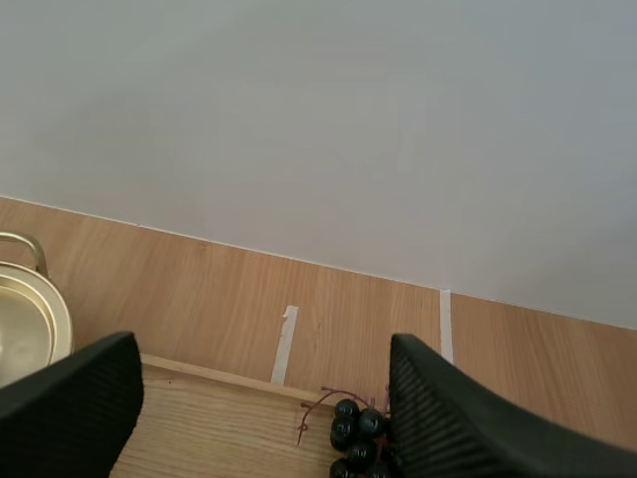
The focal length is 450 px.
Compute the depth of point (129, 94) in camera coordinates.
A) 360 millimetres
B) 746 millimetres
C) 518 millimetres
A
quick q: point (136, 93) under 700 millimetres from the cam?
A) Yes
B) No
A
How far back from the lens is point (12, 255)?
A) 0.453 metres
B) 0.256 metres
A
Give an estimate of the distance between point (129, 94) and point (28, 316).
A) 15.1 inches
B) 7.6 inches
B
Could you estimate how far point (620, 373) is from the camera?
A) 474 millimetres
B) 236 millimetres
A
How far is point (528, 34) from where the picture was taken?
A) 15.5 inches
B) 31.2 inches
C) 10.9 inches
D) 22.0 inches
C
